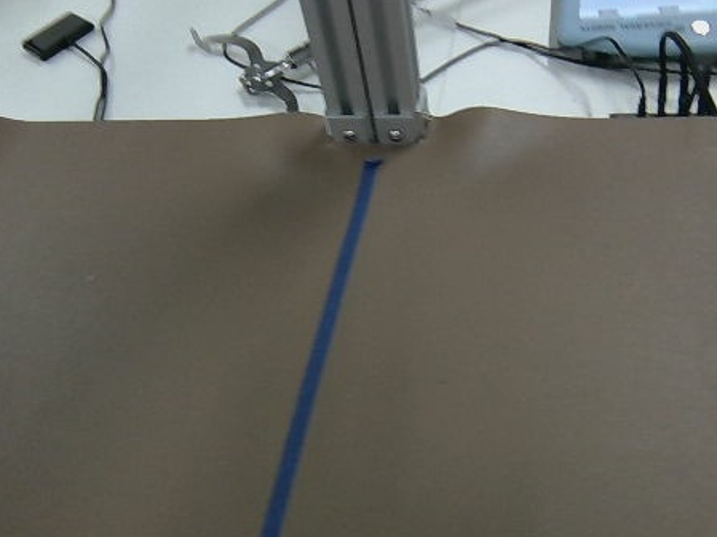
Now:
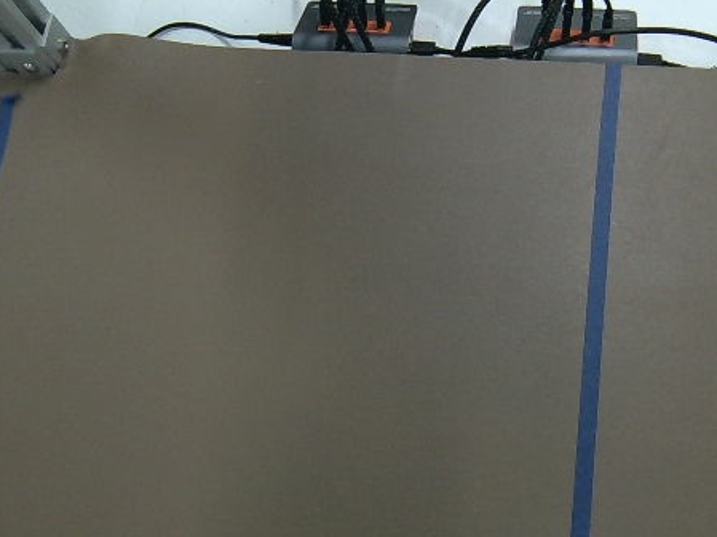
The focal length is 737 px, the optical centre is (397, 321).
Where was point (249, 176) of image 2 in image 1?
[640, 219]
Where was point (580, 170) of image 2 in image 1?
out of view
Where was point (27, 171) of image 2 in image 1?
[398, 222]
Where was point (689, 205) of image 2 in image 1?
out of view
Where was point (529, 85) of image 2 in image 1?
out of view
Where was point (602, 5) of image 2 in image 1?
out of view
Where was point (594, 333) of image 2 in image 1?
out of view
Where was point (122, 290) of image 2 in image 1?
[520, 323]
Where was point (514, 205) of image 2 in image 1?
out of view
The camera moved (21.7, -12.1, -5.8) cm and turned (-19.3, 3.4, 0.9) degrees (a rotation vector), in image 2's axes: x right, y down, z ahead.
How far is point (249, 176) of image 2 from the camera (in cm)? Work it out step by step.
In image 1: (640, 219)
Lens distortion: small
Corrected for the turn = (640, 219) rotated by (19.3, -3.4, -0.9) degrees = (613, -57)
Shift in x = 613 - 249 = 364 px
Pixels from centre = 613 - 397 = 216 px
Depth = (focal length · move right - pixels from centre · move ahead) / shift = (737 · 21.7 - 216 · (-5.8)) / 364 = (15992.9 - (-1252.8)) / 364 = 17245.7 / 364 = 47.4 cm
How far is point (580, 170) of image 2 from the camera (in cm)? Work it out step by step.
In image 1: out of view, so can't triangulate
Depth by eye ≈ 45.4 cm
